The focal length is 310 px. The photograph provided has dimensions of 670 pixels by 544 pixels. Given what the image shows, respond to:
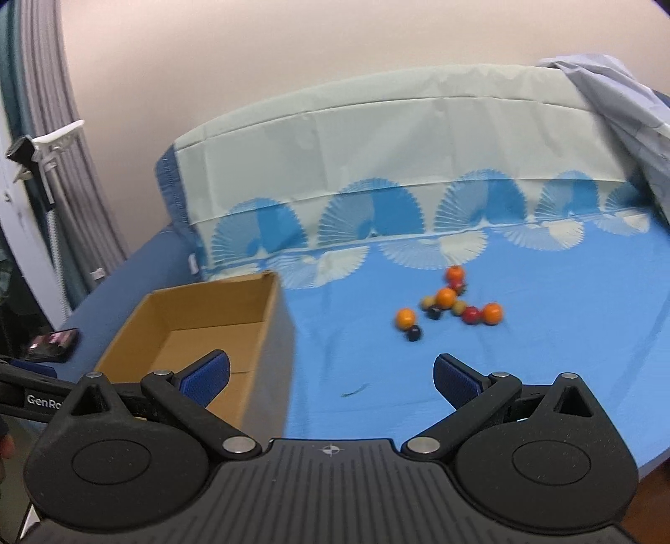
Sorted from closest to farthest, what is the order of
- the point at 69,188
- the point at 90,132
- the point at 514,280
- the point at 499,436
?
the point at 499,436 → the point at 514,280 → the point at 69,188 → the point at 90,132

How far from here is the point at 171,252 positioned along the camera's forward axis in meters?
0.728

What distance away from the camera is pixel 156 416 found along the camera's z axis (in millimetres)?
77

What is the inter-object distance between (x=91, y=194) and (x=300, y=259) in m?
0.860

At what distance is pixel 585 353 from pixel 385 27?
89.9 centimetres

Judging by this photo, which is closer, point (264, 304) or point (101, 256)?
point (264, 304)

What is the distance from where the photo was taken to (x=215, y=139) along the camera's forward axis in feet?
2.354

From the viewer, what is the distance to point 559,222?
2.175 ft

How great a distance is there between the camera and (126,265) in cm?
65.1

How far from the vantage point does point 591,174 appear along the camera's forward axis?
0.625 meters

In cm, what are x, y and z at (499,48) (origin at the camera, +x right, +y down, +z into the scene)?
(49.3, -68.6, 63.4)

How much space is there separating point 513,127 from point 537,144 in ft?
0.277

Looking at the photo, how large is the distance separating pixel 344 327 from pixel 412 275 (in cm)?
19.3

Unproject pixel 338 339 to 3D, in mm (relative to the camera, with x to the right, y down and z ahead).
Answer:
(11, 100, 535)

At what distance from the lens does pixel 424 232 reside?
0.760 meters

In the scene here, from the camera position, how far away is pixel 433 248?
0.706 metres

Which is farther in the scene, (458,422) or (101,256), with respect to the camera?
(101,256)

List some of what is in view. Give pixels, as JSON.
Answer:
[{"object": "white clamp stand", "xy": [50, 142]}]
